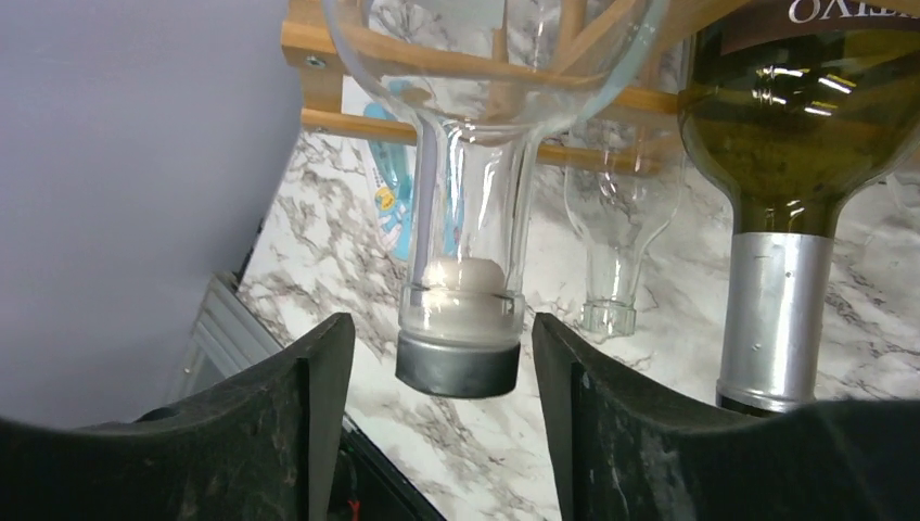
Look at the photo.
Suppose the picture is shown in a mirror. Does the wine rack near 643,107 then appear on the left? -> yes
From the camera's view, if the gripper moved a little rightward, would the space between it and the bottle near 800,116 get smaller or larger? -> smaller
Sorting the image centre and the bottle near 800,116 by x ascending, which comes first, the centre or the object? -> the centre
